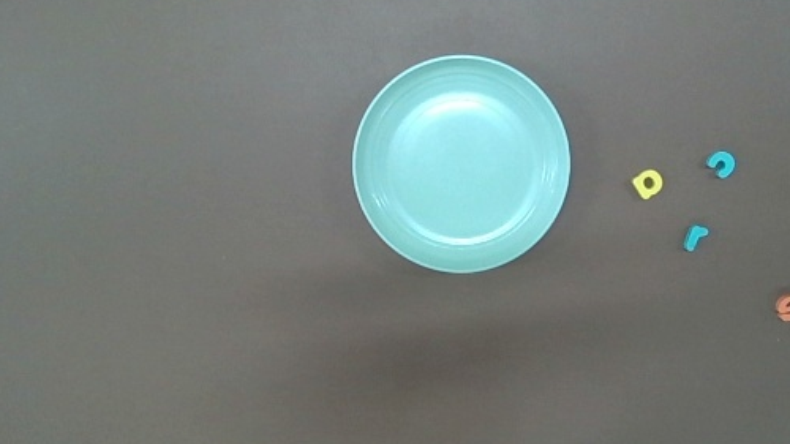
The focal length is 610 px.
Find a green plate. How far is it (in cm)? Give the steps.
Position in the image: (460, 146)
Opposite edges: (353, 164), (569, 164)
Size in the image = 569 − 353 = 216 px
True size ≈ 19.7 cm
Depth = focal length × true size ÷ size in the image = 610 × 19.7 ÷ 216 = 55.6 cm
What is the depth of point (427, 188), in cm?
57.8
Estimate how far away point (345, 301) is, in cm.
60.6
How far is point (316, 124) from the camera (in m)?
0.574
